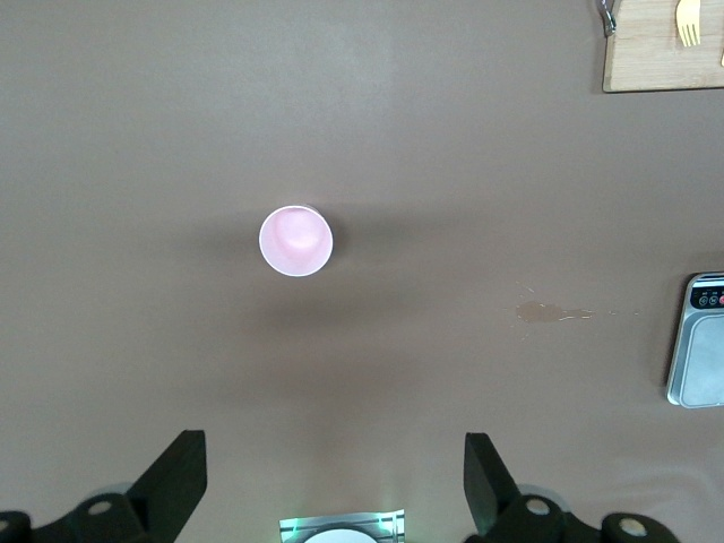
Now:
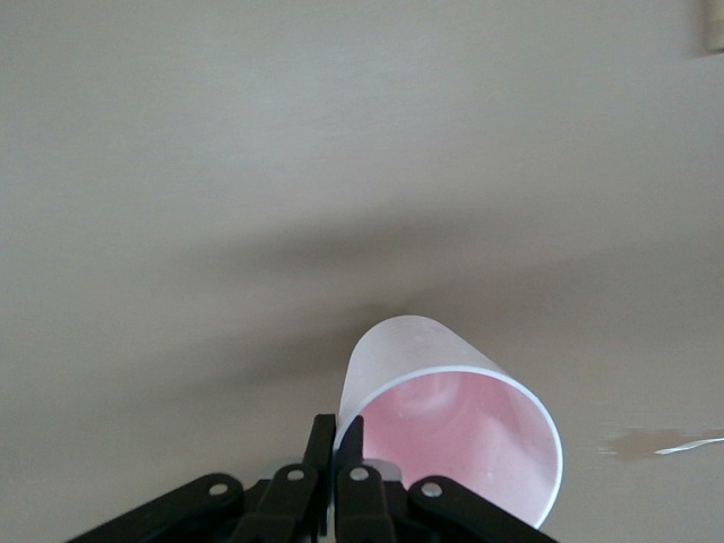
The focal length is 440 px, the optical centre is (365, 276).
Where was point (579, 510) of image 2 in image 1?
[500, 347]
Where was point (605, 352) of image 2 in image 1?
[527, 250]
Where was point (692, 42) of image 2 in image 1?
[594, 82]
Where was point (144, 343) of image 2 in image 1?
[271, 203]
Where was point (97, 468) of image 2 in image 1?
[228, 276]
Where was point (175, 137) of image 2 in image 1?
[314, 88]
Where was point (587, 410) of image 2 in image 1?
[513, 284]
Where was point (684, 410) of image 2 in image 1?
[567, 293]
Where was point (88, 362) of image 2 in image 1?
[237, 209]
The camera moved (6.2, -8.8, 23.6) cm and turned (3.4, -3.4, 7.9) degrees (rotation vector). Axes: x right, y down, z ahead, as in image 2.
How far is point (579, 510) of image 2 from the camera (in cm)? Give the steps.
In image 1: (500, 347)
Lens distortion: small
With the camera's turn undone = (500, 347) rotated by (-3.4, 3.4, -7.9) degrees = (541, 354)
Disparity in y = 354 - 510 = -156 px
Pixels from centre = 354 - 276 = 78 px
Depth = (focal length * move down - pixels from centre * move ahead) / disparity = (440 * (-8.8) - 78 * 23.6) / (-156) = (-3872 - 1840.8) / (-156) = -5712.8 / (-156) = 36.6 cm
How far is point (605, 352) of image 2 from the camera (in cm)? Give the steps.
In image 1: (527, 250)
Lens distortion: small
With the camera's turn undone = (527, 250) rotated by (-3.4, 3.4, -7.9) degrees = (553, 251)
Disparity in y = 251 - 352 = -101 px
Pixels from centre = 251 - 276 = -25 px
Depth = (focal length * move down - pixels from centre * move ahead) / disparity = (440 * (-8.8) - (-25) * 23.6) / (-101) = (-3872 - (-590)) / (-101) = -3282 / (-101) = 32.5 cm
